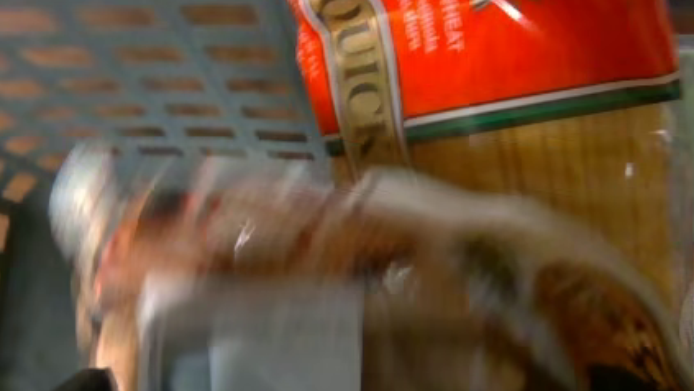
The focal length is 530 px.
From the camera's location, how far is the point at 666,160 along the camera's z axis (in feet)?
0.36

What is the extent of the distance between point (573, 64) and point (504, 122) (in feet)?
0.06

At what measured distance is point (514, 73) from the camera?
109 millimetres

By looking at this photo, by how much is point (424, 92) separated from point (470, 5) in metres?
0.02

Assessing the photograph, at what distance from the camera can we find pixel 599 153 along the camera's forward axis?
11.0 centimetres

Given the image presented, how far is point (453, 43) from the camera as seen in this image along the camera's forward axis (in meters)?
0.11

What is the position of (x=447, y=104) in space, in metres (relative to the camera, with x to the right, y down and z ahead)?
(0.021, -0.019, 0.114)

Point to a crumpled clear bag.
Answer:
[381,304]

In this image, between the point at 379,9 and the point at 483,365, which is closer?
the point at 483,365

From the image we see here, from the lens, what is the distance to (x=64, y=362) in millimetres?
302

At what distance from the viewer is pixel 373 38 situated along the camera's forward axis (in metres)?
0.12

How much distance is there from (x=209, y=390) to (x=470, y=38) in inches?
3.30

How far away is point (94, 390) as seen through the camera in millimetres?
81

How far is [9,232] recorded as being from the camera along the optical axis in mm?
296

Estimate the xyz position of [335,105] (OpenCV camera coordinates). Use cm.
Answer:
(-0.3, -2.1, 12.5)

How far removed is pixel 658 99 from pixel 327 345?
0.08 metres

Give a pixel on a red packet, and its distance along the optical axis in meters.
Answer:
(479, 25), 0.109 meters

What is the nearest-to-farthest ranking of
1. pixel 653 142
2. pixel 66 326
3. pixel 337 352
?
1. pixel 337 352
2. pixel 653 142
3. pixel 66 326

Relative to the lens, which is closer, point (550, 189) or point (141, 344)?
point (141, 344)
